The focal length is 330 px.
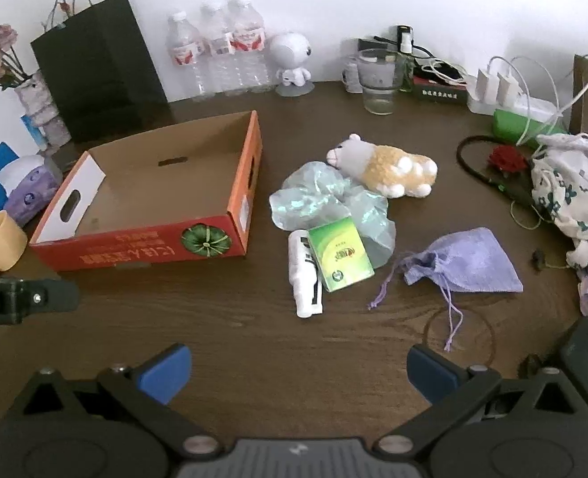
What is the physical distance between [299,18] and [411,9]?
227 millimetres

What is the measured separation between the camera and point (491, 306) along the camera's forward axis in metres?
0.30

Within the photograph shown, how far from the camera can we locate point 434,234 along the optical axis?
36.8 centimetres

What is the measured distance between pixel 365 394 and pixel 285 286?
141mm

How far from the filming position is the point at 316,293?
0.33 metres

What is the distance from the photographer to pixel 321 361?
292 millimetres

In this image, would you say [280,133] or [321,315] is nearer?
[321,315]

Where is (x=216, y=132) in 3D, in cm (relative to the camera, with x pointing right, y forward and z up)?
(-12.3, 50.1, 17.1)

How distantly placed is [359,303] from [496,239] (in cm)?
19.3

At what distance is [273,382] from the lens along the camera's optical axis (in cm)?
28.5

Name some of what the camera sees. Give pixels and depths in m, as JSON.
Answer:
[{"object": "white tube", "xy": [305, 277], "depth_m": 0.326}]

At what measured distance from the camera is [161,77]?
0.70 meters

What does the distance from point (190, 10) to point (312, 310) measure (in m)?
0.67

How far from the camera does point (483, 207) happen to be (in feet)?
1.27

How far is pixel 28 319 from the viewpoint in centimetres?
37.6

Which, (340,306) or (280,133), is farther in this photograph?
(280,133)

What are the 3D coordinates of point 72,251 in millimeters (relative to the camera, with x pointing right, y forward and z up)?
(-299, 378, -10)

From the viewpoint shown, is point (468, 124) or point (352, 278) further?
point (468, 124)
